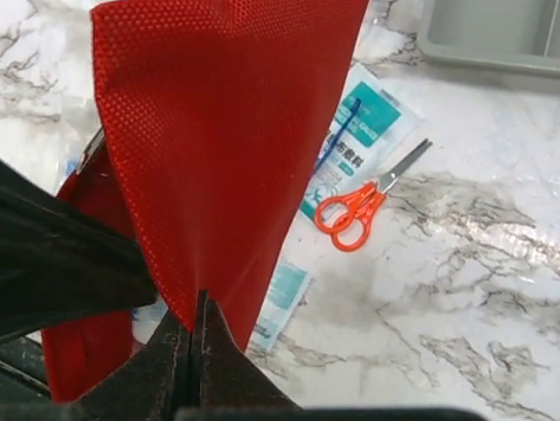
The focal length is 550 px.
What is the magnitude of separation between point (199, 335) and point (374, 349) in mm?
276

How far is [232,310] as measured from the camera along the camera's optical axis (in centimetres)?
15.3

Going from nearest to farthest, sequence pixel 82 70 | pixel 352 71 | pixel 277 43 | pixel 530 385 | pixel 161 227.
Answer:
pixel 161 227 → pixel 277 43 → pixel 530 385 → pixel 352 71 → pixel 82 70

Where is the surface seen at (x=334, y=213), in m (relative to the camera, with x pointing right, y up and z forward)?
(0.036, -0.002, 0.378)

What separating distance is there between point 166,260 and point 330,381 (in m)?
0.287

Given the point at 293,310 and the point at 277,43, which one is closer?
the point at 277,43

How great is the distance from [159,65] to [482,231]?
30.6 cm

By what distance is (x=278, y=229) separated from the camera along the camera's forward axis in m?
0.164

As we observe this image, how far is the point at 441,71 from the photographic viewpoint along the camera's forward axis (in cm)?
37.8

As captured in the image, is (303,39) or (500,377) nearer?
(303,39)

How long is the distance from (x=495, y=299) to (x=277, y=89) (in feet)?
0.900

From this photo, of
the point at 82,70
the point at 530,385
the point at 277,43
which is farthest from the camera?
the point at 82,70

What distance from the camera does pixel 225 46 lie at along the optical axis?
11.5 centimetres

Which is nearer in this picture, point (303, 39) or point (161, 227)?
point (161, 227)

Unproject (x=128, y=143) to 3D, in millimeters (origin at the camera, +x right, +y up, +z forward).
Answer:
(-28, 12, 98)

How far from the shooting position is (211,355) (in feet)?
0.323

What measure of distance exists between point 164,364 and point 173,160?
0.129ft

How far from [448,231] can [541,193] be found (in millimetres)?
60

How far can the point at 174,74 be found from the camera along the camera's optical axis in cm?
10.4

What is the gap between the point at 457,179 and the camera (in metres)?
0.369

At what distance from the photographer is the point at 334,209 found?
0.379 meters

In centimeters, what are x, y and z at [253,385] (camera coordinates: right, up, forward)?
(-0.4, -2.8, 8.5)

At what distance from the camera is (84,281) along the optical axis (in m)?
0.139
